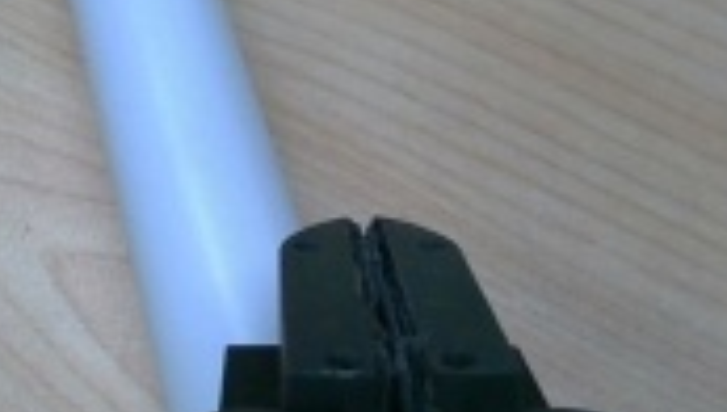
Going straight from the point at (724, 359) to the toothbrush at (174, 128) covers 8.9 cm.
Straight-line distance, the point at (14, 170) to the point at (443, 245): 8.6 cm.
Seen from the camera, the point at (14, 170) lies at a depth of 15.1 cm.
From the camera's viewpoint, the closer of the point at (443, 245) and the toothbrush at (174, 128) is the point at (443, 245).
